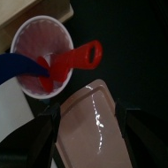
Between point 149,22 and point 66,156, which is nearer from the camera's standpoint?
point 66,156

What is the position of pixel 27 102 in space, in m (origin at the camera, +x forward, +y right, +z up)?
(0.309, -0.128, -0.032)

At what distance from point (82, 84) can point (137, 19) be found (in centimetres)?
18.0

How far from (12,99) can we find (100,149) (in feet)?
0.715

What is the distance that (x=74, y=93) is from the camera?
12.46 inches

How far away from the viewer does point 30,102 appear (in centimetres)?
31.3

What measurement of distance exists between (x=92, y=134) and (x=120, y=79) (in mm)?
118

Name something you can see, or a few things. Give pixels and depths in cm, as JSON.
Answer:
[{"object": "pink plate", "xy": [99, 137], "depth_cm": 31.6}]

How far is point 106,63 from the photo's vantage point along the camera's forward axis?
0.331 m

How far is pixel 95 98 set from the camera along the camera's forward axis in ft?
1.057

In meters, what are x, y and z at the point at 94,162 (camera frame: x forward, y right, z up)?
(0.311, 0.023, -0.134)

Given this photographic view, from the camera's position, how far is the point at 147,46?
341mm

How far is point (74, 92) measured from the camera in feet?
1.056

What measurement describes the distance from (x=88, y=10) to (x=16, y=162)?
324 millimetres

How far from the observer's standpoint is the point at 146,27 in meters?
0.345

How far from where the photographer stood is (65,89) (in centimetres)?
32.0
